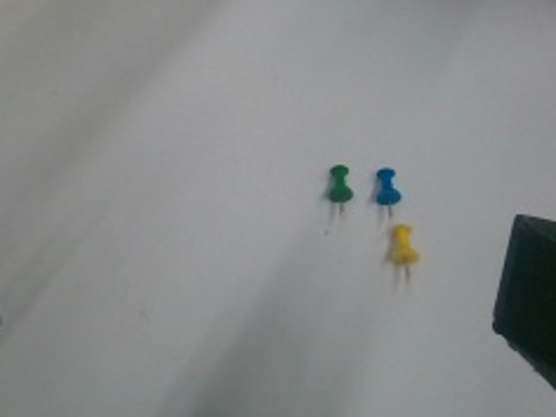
**So is point <43, 90> further from the camera than 0.16 metres, would you say? Write 1 for yes and 0 for no.**
1

**So is point <253, 302> further from the camera than 0.07 metres, would you say? Write 1 for yes and 0 for no.**
1

**So is point <53, 36> further from the camera than 0.09 metres, would you say? Write 1 for yes and 0 for no.**
1

